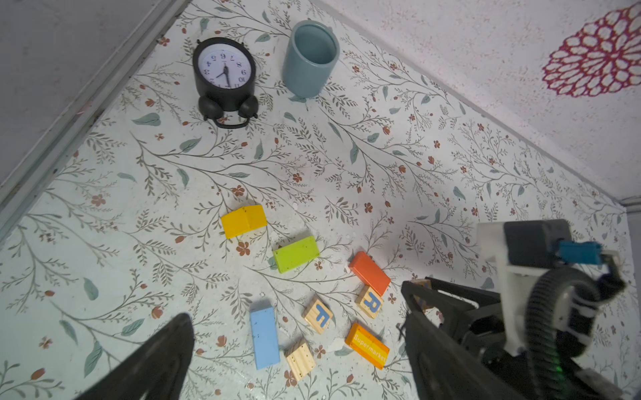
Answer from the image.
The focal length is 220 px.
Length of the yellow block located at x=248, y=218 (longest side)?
6 centimeters.
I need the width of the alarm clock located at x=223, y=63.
8 centimeters.
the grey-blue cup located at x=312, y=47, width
7 centimeters.
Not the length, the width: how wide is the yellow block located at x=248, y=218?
3 centimeters.
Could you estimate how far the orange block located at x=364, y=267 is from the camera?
33 centimeters.
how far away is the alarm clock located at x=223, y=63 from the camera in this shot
33 centimeters.
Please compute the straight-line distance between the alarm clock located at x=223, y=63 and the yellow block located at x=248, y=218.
22 centimeters.
